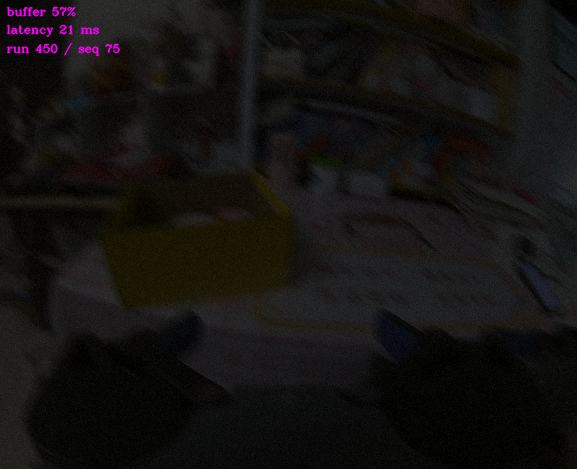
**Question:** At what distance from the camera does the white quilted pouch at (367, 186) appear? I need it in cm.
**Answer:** approx. 76.1 centimetres

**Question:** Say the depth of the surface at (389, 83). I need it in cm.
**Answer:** approx. 69.8 centimetres

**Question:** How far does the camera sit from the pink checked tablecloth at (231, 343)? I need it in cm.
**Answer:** approx. 33.5 centimetres

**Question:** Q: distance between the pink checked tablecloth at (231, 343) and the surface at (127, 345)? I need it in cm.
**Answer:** approx. 27.0 centimetres

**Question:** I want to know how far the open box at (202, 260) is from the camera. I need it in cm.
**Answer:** approx. 32.5 centimetres

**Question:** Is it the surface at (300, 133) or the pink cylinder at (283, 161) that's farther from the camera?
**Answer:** the surface at (300, 133)

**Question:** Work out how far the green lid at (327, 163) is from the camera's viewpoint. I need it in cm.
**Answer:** approx. 71.7 centimetres

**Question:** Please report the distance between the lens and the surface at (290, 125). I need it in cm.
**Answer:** approx. 84.0 centimetres

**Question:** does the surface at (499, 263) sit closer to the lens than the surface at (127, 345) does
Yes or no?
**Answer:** no

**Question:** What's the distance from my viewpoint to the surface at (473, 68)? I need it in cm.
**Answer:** approx. 63.2 centimetres

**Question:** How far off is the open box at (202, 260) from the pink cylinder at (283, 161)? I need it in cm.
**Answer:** approx. 49.1 centimetres

